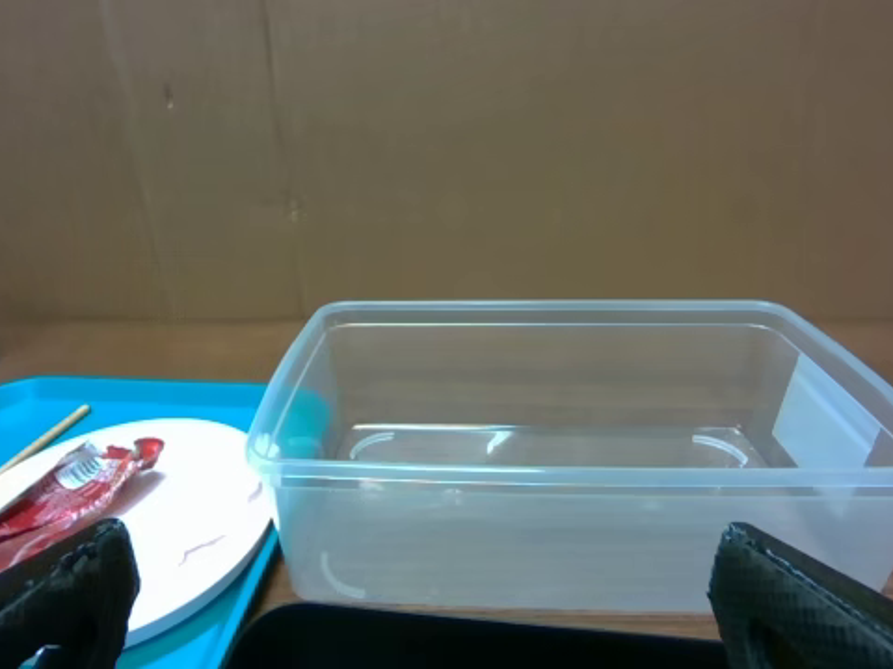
- In order to align with the round white plate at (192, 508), should the arm translate left or right?
- Left.
- How far forward until the jaws are level with the round white plate? Give it in mm.
- 213 mm.
